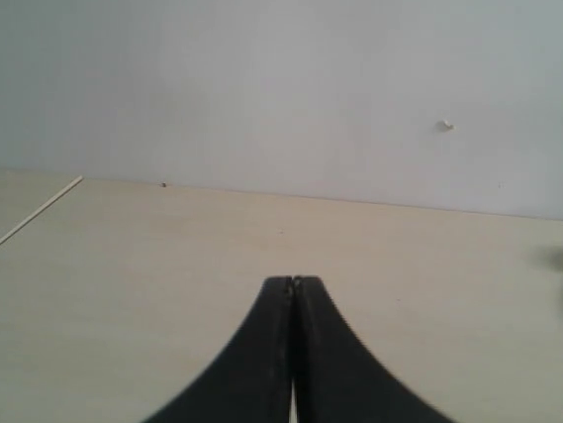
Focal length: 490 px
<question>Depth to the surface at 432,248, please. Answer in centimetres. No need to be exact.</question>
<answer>60 centimetres.</answer>
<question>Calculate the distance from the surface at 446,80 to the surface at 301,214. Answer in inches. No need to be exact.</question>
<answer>10 inches.</answer>
